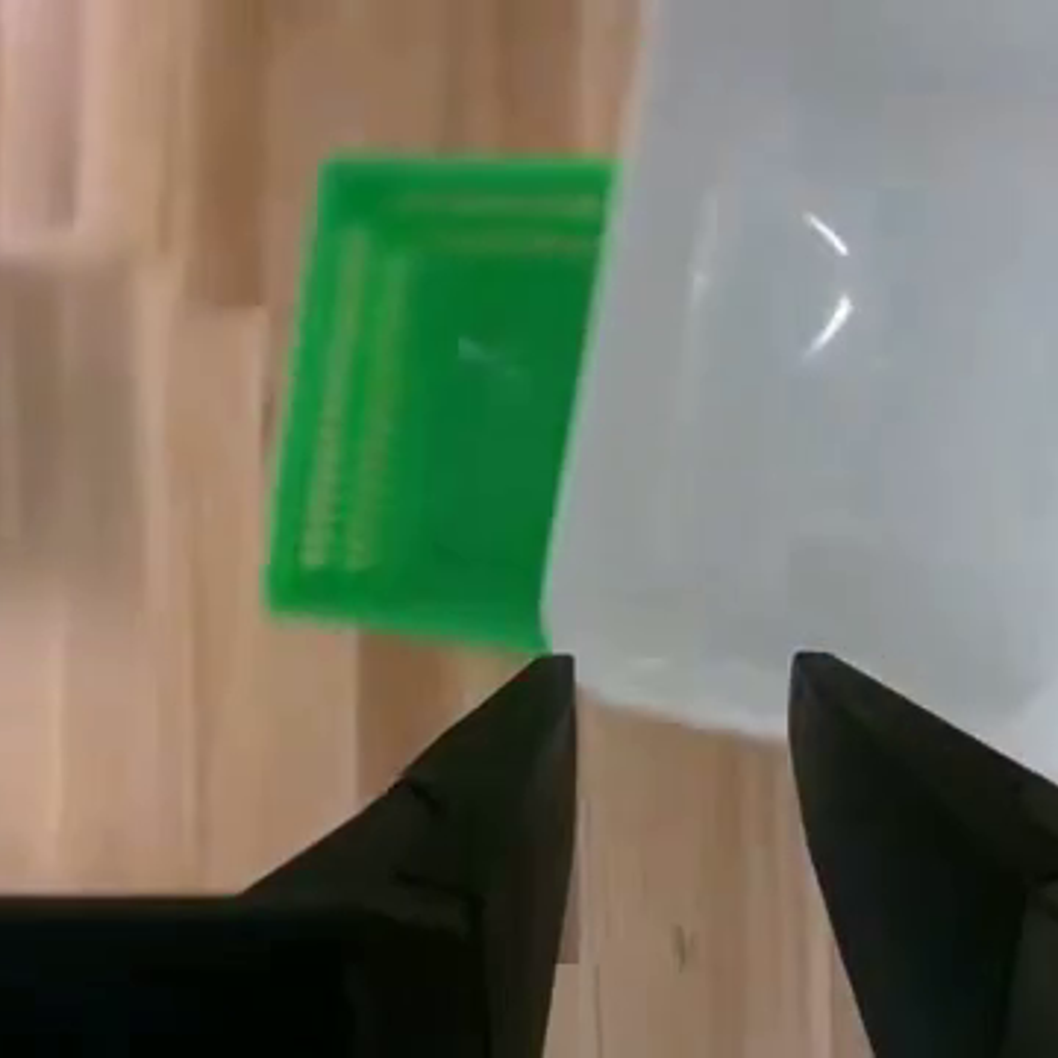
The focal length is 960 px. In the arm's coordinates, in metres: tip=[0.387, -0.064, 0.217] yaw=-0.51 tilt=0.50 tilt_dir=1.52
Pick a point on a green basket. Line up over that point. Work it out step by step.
Green basket: pixel (445, 295)
Going straight down, the gripper lands at: (793, 657)
Offset right in the picture ≈ -0.127 m
Offset up in the picture ≈ 0.135 m
Picture right, in the arm's axes = (cos(yaw), sin(yaw)) = (cos(-0.51), sin(-0.51)) = (0.873, -0.488)
Picture up, in the arm's axes = (-sin(yaw), cos(yaw)) = (0.488, 0.873)
Move = offset right · picture right + offset up · picture up = -0.127 · (0.873, -0.488) + 0.135 · (0.488, 0.873) = (-0.045, 0.180) m
Target = tip + move = (0.387, -0.064) + (-0.045, 0.180) = (0.342, 0.116) m
Length of the move = √((-0.045)² + 0.180²) = 0.186 m
Lined up before the move (within 0.02 m)? 0.186 ≥ 0.02, so no
